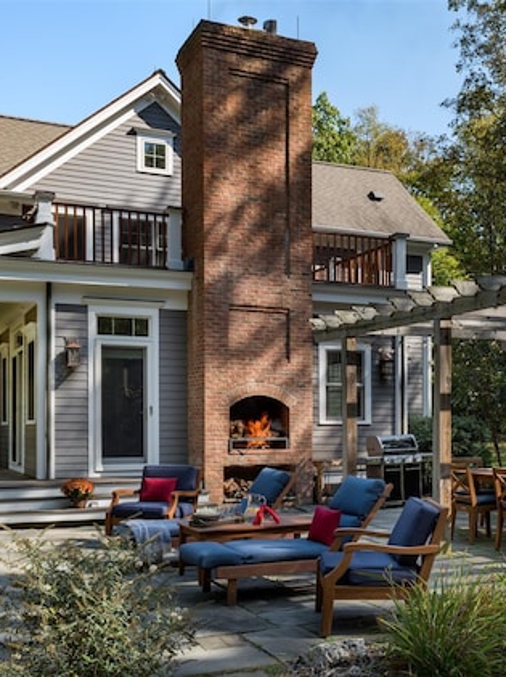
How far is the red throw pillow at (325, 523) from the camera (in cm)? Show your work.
Opposite edges: (330, 507), (318, 543)
True span ≈ 31.5 cm
Apparent span = √((330 - 318)² + (543 - 507)²) = 38 px
Focal length ≈ 810 px
Depth = focal length · true span / apparent span = 810 · 31.5 / 38 = 671.4 cm
